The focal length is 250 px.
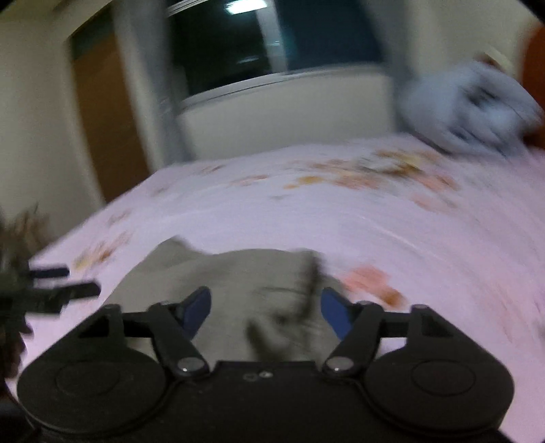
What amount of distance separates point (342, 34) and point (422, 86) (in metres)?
0.990

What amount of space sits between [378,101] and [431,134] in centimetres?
92.8

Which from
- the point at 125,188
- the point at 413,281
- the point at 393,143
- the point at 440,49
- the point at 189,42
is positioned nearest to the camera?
the point at 413,281

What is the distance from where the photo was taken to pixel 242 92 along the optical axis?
158.7 centimetres

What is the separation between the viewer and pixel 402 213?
40.7 cm

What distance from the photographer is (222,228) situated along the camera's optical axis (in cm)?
51.2

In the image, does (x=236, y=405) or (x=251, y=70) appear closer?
(x=236, y=405)

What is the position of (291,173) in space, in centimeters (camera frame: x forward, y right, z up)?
(75.4, 6.6, 18.3)

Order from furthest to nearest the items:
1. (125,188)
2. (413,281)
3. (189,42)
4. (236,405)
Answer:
(125,188), (189,42), (413,281), (236,405)

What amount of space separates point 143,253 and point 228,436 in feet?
1.734

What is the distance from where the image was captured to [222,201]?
66.4 cm

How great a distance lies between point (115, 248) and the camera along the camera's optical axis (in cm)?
55.9

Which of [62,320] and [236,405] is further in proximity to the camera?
[62,320]

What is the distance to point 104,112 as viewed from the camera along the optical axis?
1.762 meters

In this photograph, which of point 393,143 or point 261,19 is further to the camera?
point 261,19

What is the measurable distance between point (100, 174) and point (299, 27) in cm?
220.7

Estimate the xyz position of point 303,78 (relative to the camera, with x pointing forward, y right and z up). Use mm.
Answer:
(1477, 230, 1048)

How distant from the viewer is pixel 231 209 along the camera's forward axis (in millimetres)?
594

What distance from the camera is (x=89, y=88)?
165.8cm

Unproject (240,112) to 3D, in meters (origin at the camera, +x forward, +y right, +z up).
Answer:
(1.648, -0.204, 0.861)

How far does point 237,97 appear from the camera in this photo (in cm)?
161.1

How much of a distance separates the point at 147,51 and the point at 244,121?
96.5 cm

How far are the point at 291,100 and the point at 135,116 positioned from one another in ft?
4.202
